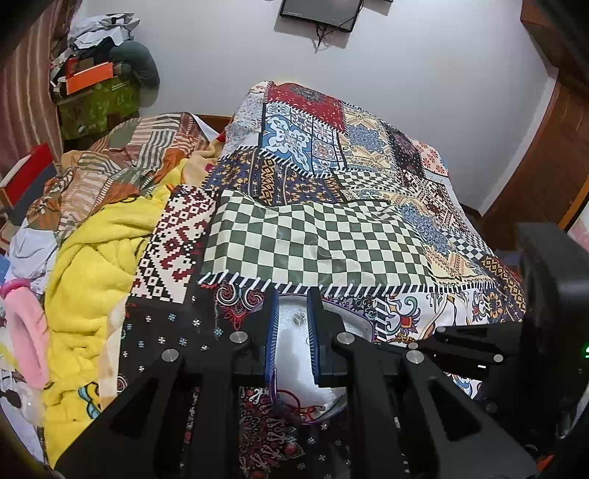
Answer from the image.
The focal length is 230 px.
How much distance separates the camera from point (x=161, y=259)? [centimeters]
19.2 centimeters

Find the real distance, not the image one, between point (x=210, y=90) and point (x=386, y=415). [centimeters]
153.7 centimeters

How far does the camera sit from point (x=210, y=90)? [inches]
43.9 inches

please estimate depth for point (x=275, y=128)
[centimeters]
43.3 centimeters

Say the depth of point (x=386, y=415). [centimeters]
4.2 centimeters

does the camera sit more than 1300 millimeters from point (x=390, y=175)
No

